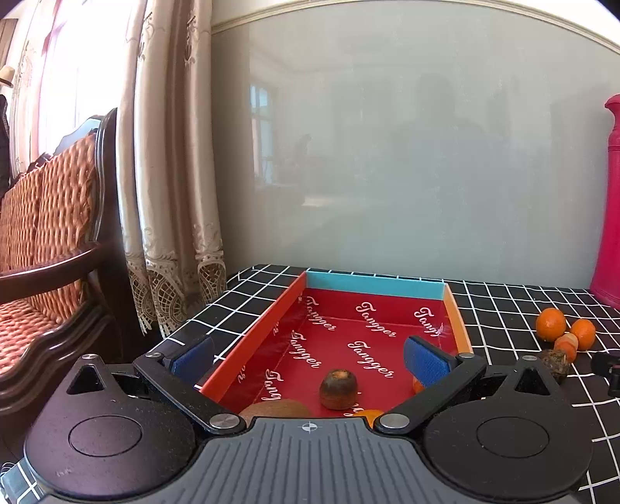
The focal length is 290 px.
which nearer the spot at pixel [129, 150] or the spot at pixel [322, 327]: spot at pixel [322, 327]
viewer distance to the spot at pixel [176, 66] (inches): 16.8
which nearer the spot at pixel [346, 323] or the spot at pixel [354, 220]: spot at pixel [346, 323]
distance between the spot at pixel [129, 150] and the spot at pixel [354, 220] (inches): 17.8
real distance the spot at pixel [346, 323] to the spot at pixel [173, 170] (inches): 16.8
camera range to the spot at pixel [173, 170] (inches): 19.4
the spot at pixel [516, 197] z-depth (inches): 16.1
the spot at pixel [516, 197] → the spot at pixel [322, 327] length (inches): 16.2
